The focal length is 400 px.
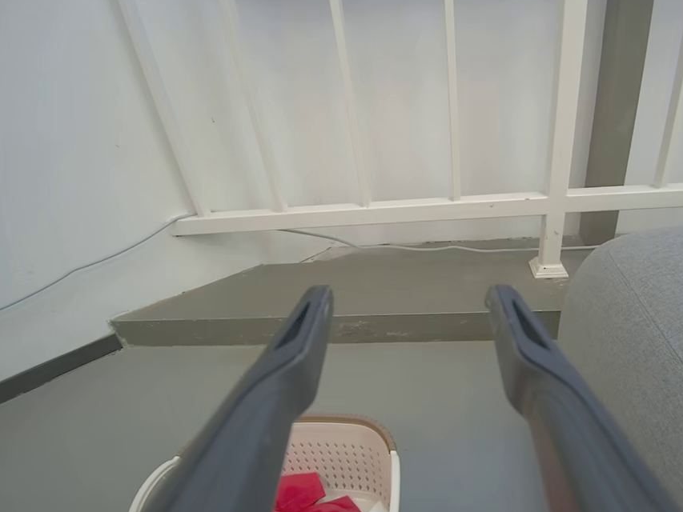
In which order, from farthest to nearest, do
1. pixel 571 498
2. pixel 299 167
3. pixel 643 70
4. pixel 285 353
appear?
pixel 299 167 → pixel 643 70 → pixel 285 353 → pixel 571 498

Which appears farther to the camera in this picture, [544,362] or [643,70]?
[643,70]

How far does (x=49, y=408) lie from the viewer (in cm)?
87.7

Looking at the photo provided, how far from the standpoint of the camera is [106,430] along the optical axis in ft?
2.58

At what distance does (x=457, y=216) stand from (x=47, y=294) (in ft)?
2.96

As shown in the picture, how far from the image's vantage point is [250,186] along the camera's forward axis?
105.7 centimetres

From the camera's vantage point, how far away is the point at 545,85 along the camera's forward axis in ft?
2.91

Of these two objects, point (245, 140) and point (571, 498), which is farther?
point (245, 140)

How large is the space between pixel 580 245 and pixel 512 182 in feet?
0.81

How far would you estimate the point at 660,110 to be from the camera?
803 mm

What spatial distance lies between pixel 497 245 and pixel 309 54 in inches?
26.95

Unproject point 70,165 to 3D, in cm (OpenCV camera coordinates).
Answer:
(-54.4, -18.4, 85.6)

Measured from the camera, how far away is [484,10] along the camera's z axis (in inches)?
33.36

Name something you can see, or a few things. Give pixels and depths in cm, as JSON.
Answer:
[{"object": "basket", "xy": [344, 454], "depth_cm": 54.1}]

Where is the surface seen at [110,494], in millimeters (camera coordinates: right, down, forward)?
(-371, 385, 659)

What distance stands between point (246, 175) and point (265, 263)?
253 millimetres

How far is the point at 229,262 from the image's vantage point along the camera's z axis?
3.626 feet

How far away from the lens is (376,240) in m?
1.14
